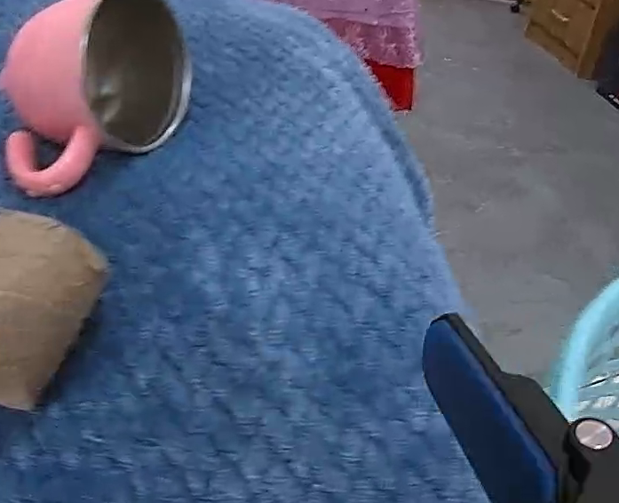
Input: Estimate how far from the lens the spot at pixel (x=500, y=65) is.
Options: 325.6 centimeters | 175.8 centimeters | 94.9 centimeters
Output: 175.8 centimeters
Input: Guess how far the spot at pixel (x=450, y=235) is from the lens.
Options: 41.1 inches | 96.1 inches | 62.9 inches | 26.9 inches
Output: 41.1 inches
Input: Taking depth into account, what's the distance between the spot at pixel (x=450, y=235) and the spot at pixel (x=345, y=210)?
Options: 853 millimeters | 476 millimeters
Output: 853 millimeters
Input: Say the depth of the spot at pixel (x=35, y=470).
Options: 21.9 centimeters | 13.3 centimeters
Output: 13.3 centimeters
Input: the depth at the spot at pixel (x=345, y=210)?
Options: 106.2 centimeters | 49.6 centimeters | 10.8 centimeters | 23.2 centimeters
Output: 23.2 centimeters
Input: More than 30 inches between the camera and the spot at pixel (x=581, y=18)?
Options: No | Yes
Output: Yes
